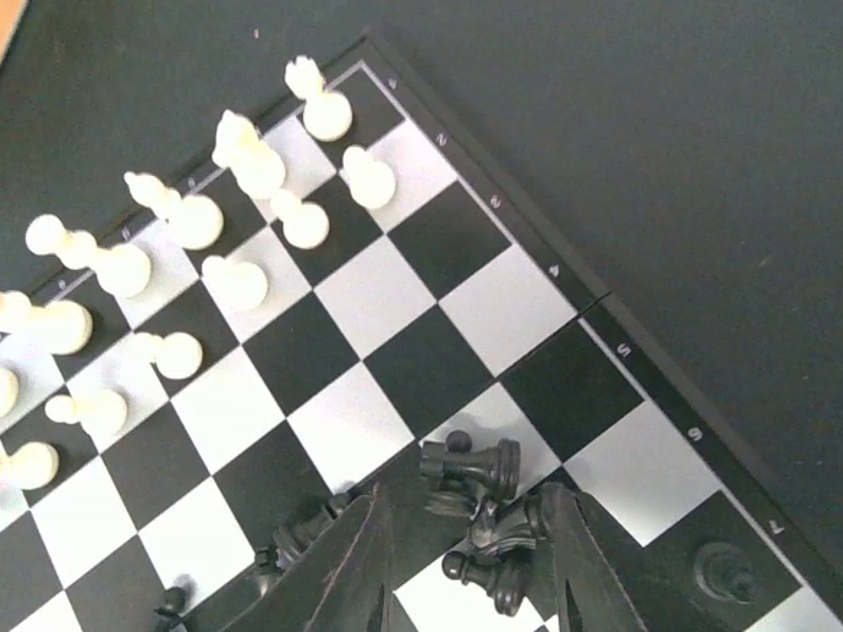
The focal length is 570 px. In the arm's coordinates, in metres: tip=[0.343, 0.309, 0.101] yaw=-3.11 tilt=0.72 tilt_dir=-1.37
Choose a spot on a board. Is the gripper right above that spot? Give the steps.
Board: pixel (443, 312)
Spot straight below the gripper: (506, 503)
Gap right in the picture ≈ -0.020 m
Gap up in the picture ≈ 0.060 m
Picture right, in the arm's axes = (cos(yaw), sin(yaw)) = (cos(-3.11), sin(-3.11)) = (-1.000, -0.032)
Picture up, in the arm's axes = (-sin(yaw), cos(yaw)) = (0.032, -1.000)
Move = gap right · picture right + gap up · picture up = -0.020 · (-1.000, -0.032) + 0.060 · (0.032, -1.000) = (0.022, -0.059) m
Target = tip + move = (0.343, 0.309) + (0.022, -0.059) = (0.365, 0.250) m
Distance to move = √(0.022² + (-0.059)²) = 0.063 m
Lined up (within 0.02 m)? 0.063 ≥ 0.02, so no
